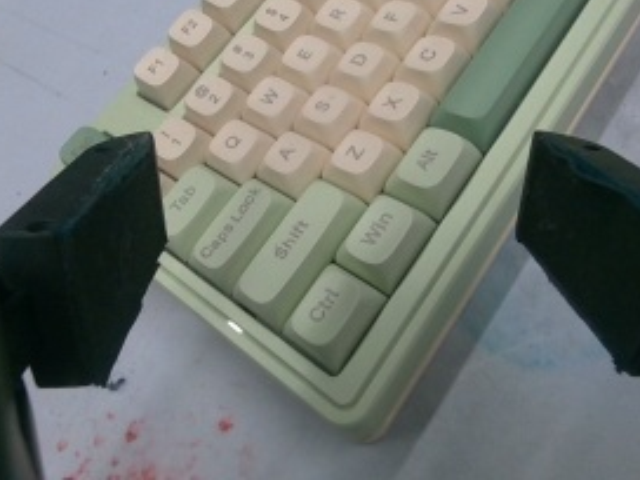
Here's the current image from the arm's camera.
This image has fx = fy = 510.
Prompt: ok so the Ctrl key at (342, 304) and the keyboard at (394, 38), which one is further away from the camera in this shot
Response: the keyboard

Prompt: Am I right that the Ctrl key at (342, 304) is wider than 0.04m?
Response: nope

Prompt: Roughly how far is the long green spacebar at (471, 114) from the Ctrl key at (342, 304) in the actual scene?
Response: approximately 6.1cm

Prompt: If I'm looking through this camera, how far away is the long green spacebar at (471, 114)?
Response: approximately 13.7cm

